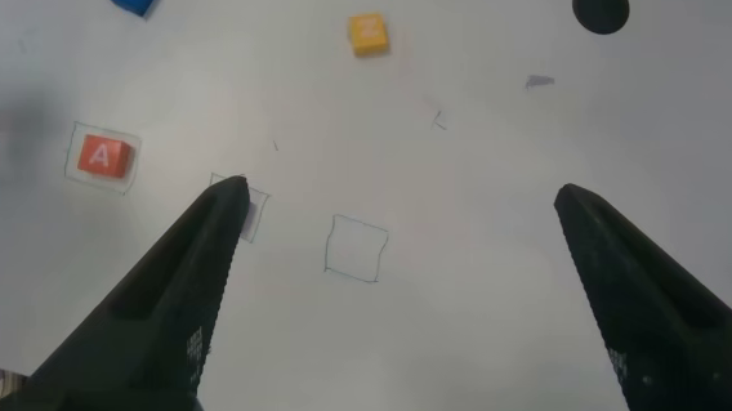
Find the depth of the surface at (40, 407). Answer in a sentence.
The surface at (40, 407) appears at a camera distance of 60mm.
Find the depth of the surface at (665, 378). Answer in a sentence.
From the viewpoint of this photo, the surface at (665, 378) is 78mm away.
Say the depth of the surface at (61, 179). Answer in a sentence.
Seen from the camera, the surface at (61, 179) lies at a depth of 349mm.
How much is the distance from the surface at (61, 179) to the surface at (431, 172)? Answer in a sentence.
Measured in 3D, the distance from the surface at (61, 179) to the surface at (431, 172) is 314mm.
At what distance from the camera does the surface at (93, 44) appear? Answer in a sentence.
The surface at (93, 44) is at a depth of 363mm.
